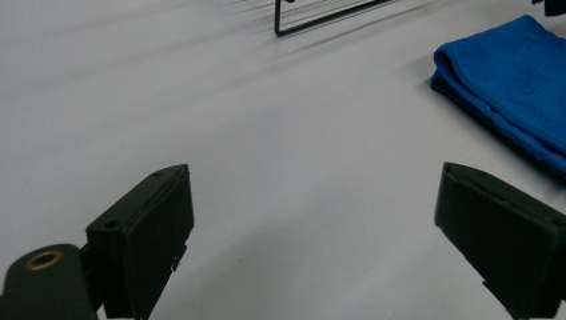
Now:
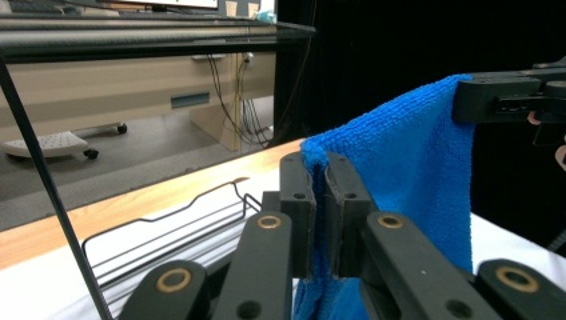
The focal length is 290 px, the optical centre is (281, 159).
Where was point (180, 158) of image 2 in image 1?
out of view
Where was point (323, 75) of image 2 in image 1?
out of view
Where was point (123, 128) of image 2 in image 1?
out of view
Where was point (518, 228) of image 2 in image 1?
out of view
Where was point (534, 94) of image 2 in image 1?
moved
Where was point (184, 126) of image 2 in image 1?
out of view
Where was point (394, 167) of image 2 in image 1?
moved
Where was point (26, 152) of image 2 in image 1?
out of view
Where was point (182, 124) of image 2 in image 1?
out of view
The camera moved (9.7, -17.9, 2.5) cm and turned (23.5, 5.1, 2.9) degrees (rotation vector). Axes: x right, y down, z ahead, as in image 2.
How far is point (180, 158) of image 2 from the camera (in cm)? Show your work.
In image 1: out of view, so can't triangulate
Depth ≈ 167.8 cm
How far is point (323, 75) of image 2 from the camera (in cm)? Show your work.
In image 1: out of view, so can't triangulate
Depth ≈ 147.9 cm
